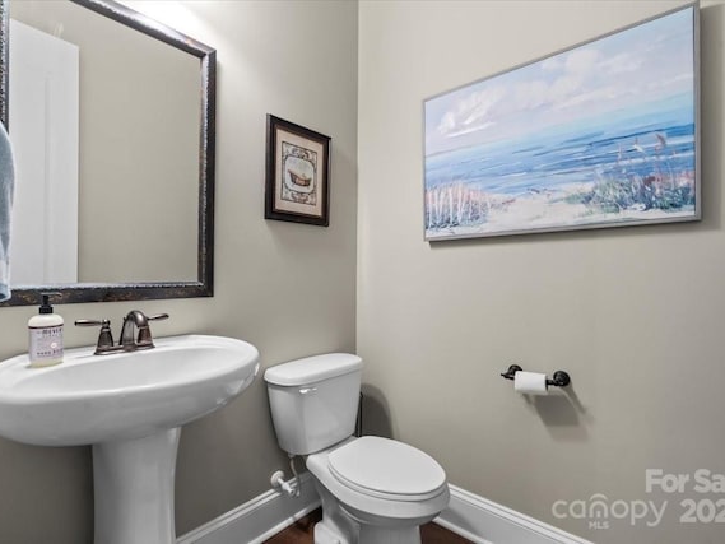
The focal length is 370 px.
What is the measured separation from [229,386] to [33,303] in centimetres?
60

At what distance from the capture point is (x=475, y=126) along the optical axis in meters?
1.50

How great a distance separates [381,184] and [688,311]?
50.7 inches

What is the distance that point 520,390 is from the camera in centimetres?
132

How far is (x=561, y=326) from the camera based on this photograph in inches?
52.4

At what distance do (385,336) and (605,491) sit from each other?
1024 mm

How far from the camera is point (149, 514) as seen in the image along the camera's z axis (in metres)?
1.00

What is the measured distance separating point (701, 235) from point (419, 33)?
1.39 meters

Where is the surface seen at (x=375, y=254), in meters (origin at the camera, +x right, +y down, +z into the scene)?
(0.07, -0.09, 1.88)

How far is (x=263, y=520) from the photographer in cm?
151

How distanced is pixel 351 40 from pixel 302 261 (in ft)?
3.88

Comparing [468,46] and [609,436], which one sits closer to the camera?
[609,436]

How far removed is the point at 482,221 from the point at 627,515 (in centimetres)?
112

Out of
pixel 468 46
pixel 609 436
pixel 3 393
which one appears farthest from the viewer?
pixel 468 46

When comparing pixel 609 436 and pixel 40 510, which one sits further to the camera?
pixel 609 436

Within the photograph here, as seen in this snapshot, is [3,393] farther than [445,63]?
No

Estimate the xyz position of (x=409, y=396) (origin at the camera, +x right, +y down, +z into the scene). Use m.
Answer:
(0.22, 0.59, 1.75)

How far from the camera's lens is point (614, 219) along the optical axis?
3.93 ft

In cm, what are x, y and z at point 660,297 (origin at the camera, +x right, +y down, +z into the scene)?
(94, 8, 115)

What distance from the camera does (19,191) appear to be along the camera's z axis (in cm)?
102

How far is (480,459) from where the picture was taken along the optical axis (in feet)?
5.00

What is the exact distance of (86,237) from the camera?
1.13 m

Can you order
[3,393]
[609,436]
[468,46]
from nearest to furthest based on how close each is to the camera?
[3,393] < [609,436] < [468,46]
